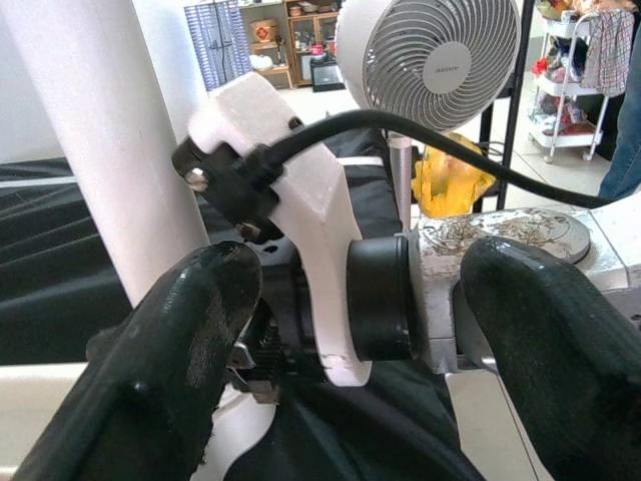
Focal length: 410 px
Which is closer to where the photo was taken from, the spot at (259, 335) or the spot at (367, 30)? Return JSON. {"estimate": "spot at (259, 335)"}
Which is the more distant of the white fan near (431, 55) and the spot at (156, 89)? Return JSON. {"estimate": "white fan near (431, 55)"}
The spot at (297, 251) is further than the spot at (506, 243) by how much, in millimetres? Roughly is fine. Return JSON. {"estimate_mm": 39}
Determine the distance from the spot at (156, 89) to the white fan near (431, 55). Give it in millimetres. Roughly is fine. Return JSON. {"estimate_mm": 480}
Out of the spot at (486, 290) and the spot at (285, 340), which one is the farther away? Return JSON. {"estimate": "spot at (285, 340)"}
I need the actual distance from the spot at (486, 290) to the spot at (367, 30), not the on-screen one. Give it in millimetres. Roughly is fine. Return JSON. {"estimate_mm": 496}
